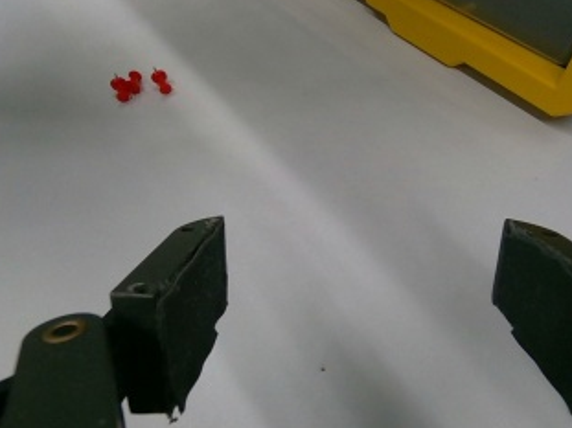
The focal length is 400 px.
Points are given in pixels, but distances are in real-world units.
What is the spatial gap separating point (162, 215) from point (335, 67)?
13.7cm

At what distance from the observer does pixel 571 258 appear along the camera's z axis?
74mm

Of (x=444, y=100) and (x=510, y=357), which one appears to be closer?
(x=510, y=357)

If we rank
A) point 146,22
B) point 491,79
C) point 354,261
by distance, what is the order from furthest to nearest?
point 146,22 > point 491,79 > point 354,261

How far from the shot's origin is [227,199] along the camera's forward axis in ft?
0.646

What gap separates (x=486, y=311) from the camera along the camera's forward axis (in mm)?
150

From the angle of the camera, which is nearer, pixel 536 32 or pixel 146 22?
pixel 536 32

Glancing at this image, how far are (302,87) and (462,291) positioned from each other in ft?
0.483

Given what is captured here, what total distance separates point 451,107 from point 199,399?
18.8cm

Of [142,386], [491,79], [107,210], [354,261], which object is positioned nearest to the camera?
[142,386]

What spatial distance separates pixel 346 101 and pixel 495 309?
13.5cm

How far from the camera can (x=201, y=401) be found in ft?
0.483

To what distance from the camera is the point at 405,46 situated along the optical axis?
0.812ft

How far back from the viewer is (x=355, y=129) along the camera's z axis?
21.3cm

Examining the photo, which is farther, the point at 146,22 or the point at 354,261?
the point at 146,22

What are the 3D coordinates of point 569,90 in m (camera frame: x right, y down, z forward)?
(0.135, -0.059, 0.178)

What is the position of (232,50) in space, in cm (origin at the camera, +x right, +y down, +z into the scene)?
(-3.4, -10.8, 26.6)

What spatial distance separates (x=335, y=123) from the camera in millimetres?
217

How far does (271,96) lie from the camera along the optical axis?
236mm

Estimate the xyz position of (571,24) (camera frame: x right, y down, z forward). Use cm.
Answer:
(13.1, -8.7, 17.1)

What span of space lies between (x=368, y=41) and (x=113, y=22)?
188 mm

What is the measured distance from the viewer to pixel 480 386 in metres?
0.136

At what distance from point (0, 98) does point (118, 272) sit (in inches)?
6.53
